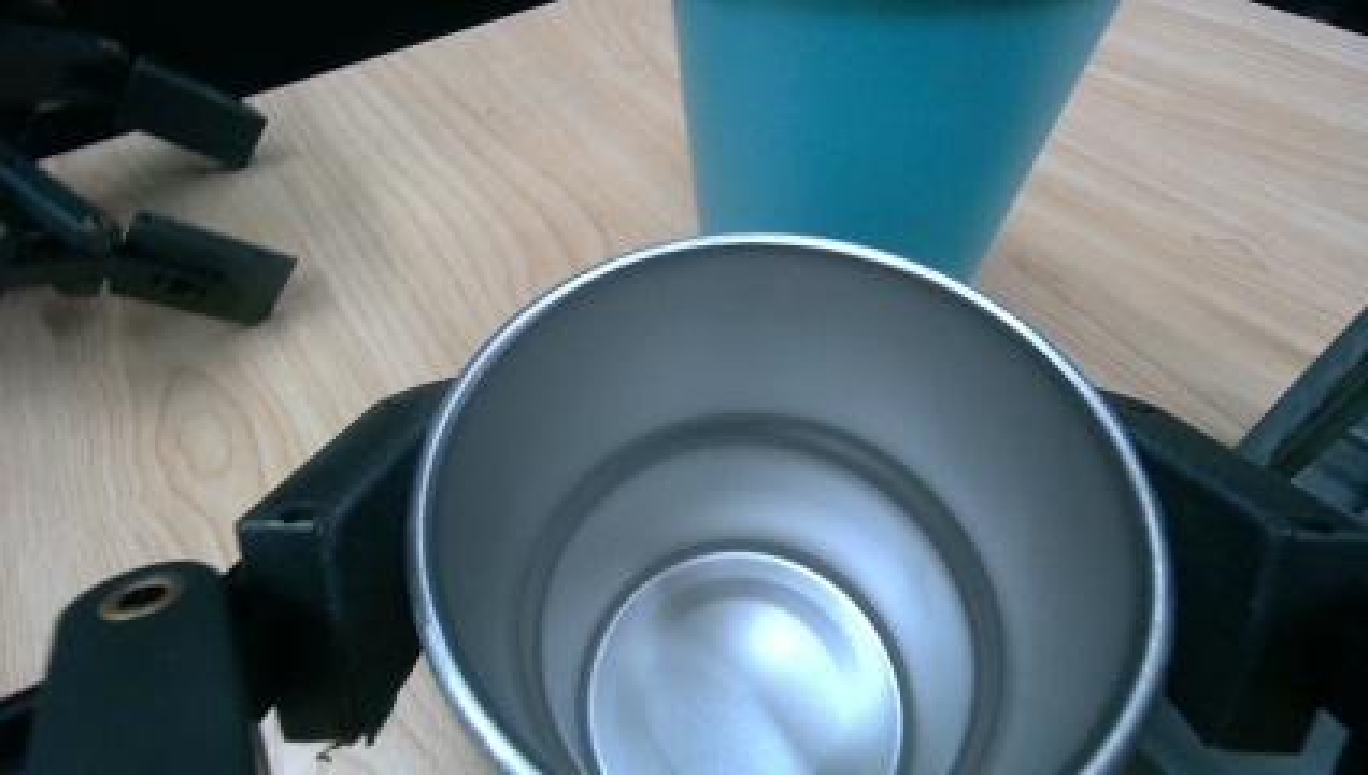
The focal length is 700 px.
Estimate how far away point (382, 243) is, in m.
0.236
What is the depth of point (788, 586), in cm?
11.4
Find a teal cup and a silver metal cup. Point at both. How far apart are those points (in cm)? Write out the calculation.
Teal cup: pixel (872, 104), depth ≈ 10.7 cm
Silver metal cup: pixel (785, 540), depth ≈ 11.3 cm
Difference across the image ≈ 6.9 cm
Depth difference = 11.3 - 10.7 = 0.6 cm
Straight-line distance = sqrt(difference across the image^2 + depth difference^2) = sqrt(6.9^2 + 0.6^2) = 6.9 cm
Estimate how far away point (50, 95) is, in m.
0.218
